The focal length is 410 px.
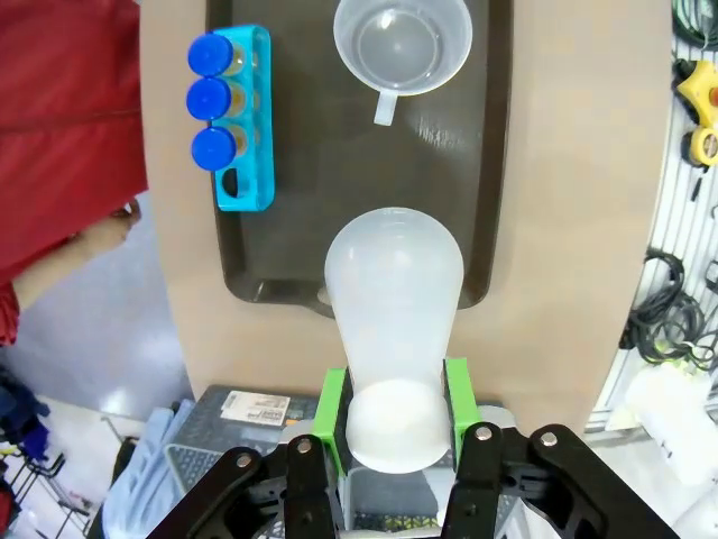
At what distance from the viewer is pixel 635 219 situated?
406mm

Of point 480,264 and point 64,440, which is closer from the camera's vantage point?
point 480,264

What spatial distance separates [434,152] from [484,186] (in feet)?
0.20

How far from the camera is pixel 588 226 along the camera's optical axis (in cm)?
41.4

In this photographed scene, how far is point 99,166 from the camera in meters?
0.41

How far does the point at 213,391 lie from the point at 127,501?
3.761ft

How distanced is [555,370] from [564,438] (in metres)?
0.47

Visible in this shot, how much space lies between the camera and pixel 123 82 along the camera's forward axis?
0.40 metres

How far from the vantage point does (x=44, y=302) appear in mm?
1625

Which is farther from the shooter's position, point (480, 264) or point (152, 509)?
point (152, 509)

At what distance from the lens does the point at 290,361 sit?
0.51 meters

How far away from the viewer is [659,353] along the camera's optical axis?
59.3 centimetres

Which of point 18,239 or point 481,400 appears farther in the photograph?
point 481,400

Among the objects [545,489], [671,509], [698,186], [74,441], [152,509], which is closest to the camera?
[545,489]

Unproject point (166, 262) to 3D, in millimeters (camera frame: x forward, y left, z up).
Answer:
(459, 237, 17)

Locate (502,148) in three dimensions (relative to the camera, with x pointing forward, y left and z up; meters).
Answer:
(0.355, -0.132, 0.119)

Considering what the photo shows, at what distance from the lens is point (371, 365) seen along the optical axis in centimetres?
15.0

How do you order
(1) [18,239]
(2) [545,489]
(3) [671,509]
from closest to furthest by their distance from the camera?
1. (2) [545,489]
2. (1) [18,239]
3. (3) [671,509]

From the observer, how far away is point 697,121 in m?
0.45

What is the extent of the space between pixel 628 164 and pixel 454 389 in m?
0.41

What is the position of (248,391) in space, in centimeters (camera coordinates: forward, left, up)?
(54.0, 15.8, -16.1)

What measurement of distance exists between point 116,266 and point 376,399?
172.6cm

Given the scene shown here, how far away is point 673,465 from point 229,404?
2.448ft
